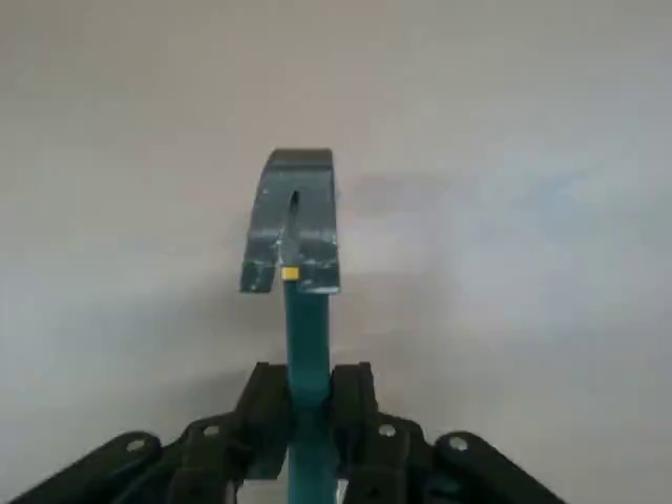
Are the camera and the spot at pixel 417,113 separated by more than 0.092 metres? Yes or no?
Yes
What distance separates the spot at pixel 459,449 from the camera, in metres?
0.096 metres
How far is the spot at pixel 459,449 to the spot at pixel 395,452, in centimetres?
1.6 centimetres
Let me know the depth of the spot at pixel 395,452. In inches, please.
3.7 inches
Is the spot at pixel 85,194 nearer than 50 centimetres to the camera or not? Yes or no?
Yes
